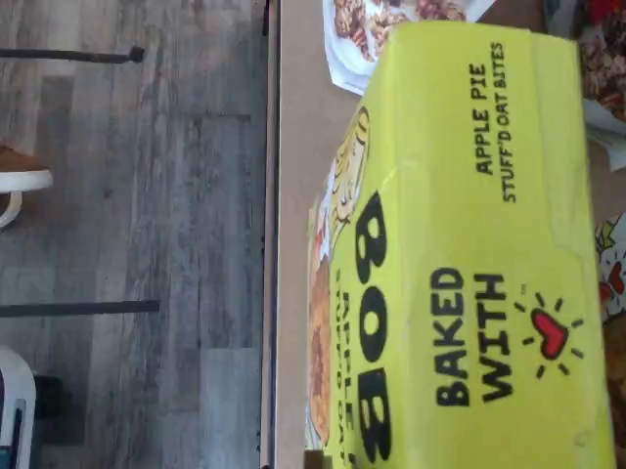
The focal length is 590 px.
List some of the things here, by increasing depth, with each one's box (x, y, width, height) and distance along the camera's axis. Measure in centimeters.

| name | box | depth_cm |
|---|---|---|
| yellow-green snack box | [306, 21, 308, 448] | 12.4 |
| brown shoe | [0, 147, 53, 46] | 83.2 |

